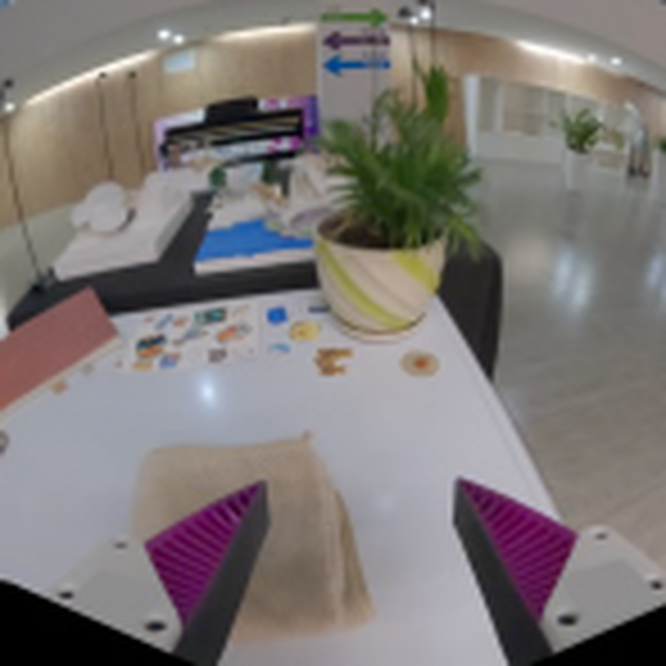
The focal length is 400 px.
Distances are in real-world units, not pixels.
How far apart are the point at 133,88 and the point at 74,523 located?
230.40 inches

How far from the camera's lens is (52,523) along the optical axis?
31.6cm

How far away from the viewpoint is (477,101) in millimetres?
4640

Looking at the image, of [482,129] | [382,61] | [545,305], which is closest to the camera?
[545,305]

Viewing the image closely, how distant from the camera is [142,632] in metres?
0.057

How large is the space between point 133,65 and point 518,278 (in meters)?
5.544

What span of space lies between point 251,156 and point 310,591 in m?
3.683

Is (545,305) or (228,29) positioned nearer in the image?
(545,305)

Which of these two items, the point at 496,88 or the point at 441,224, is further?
the point at 496,88

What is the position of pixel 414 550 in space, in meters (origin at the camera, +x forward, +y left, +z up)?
(0.309, -0.069, -0.193)

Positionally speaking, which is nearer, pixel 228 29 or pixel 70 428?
pixel 70 428

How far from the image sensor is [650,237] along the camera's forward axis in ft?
9.800

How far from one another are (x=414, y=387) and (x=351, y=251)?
182mm

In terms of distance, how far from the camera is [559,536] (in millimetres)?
92

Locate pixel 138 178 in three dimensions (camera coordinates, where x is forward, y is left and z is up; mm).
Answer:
(4956, 2874, 2231)

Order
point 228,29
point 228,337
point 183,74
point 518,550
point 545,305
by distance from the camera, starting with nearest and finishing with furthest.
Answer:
1. point 518,550
2. point 228,337
3. point 545,305
4. point 228,29
5. point 183,74

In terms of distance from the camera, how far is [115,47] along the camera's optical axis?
3.494m

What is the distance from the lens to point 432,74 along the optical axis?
1.365 feet

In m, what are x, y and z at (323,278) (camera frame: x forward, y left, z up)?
(0.522, 0.012, 0.072)

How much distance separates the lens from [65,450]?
40.7cm

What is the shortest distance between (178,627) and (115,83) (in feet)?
20.430

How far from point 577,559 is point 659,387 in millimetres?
2087

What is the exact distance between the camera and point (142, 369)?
0.532 meters
